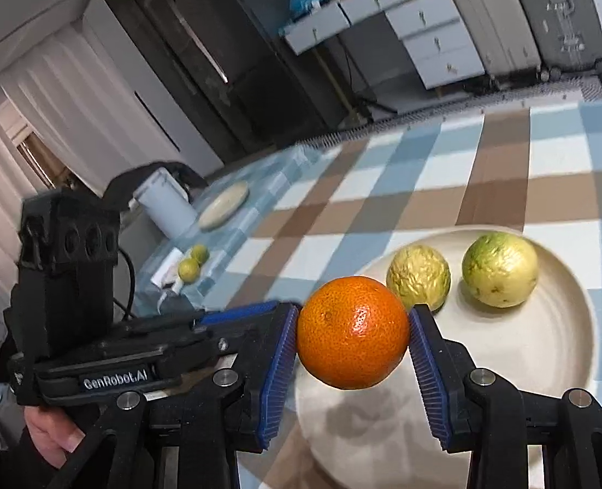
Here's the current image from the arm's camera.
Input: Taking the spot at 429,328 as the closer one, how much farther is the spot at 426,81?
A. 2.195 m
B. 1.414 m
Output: B. 1.414 m
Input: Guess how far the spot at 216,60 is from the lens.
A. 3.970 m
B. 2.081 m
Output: B. 2.081 m
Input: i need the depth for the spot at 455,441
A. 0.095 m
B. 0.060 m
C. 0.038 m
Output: B. 0.060 m
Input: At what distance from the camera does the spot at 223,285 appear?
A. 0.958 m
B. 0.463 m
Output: B. 0.463 m
